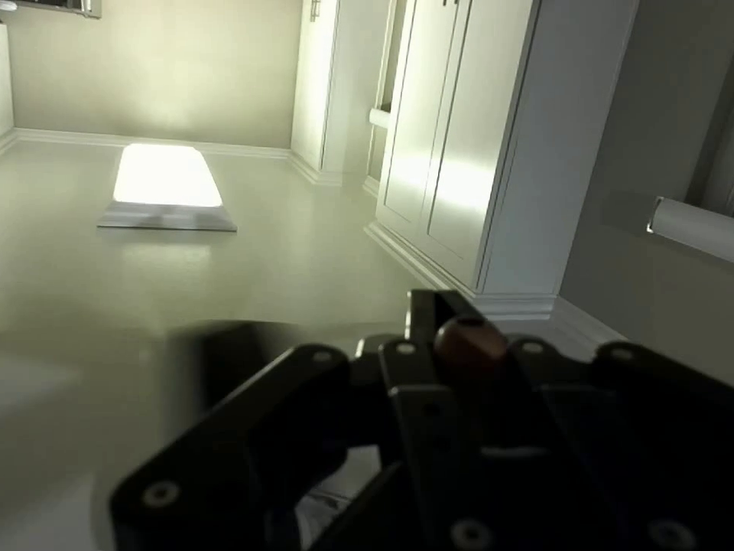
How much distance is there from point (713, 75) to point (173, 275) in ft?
5.715

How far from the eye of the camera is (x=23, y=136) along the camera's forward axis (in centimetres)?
347.5

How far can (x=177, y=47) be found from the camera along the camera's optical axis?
11.821 ft

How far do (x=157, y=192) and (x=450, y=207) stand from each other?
4.622 ft

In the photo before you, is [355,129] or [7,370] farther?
[355,129]

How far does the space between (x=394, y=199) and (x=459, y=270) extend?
26.06 inches

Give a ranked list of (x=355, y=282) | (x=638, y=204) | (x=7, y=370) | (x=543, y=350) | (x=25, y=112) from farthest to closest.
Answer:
(x=25, y=112) > (x=355, y=282) > (x=638, y=204) > (x=7, y=370) > (x=543, y=350)

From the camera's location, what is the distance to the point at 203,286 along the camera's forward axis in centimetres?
196.0

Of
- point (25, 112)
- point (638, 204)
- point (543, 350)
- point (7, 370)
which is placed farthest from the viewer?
point (25, 112)

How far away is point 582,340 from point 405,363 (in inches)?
79.51

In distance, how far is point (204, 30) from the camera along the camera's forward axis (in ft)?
11.844

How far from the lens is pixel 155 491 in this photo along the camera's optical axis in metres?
0.084

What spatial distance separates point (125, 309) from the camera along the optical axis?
1715mm

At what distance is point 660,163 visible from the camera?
1.668 metres

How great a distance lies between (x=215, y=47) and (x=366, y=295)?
243.5 cm

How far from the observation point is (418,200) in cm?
237.0

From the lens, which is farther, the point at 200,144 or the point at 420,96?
the point at 200,144

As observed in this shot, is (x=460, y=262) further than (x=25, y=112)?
No

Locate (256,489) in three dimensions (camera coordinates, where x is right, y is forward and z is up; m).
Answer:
(-0.019, 0.093, -0.036)

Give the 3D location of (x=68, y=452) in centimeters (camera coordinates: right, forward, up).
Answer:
(-58.6, 107.1, -34.8)

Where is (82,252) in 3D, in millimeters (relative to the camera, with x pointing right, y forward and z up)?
(-1067, 2049, 88)

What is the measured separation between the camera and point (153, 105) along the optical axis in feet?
12.167

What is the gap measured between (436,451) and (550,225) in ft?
6.514
